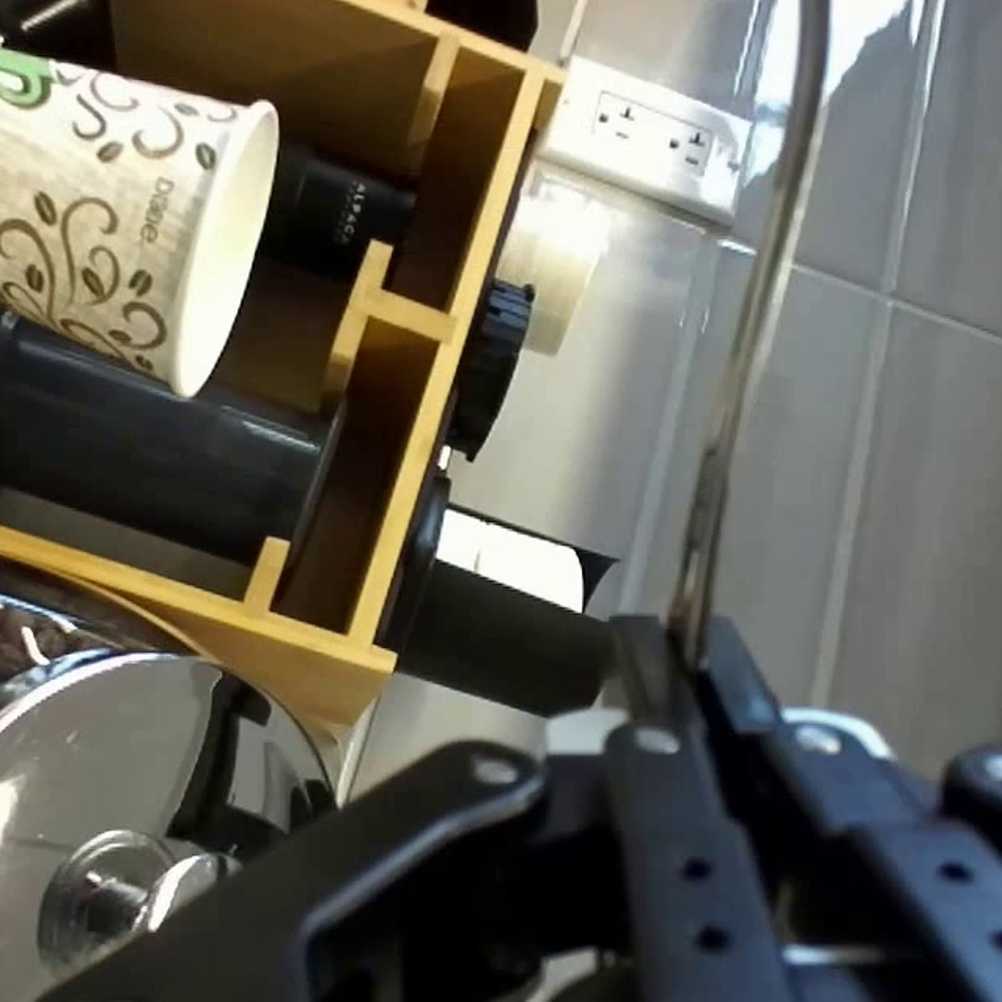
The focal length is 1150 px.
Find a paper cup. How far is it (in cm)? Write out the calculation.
Position in the image: (57, 183)
Edges: (26, 317), (79, 66)
Apparent size = sqrt((79 - 26)^2 + (317 - 66)^2) = 257 px
Real size: about 6.9 cm
Distance = focal length * real size / apparent size = 1150 * 6.9 / 257 = 30.9 cm
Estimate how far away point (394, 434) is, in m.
0.43
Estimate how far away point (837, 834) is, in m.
0.10
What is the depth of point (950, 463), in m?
0.61
